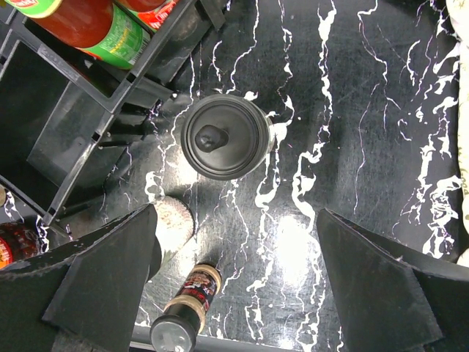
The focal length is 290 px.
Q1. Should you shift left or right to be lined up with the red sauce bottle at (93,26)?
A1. left

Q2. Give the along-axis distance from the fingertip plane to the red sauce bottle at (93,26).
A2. about 5.7 in

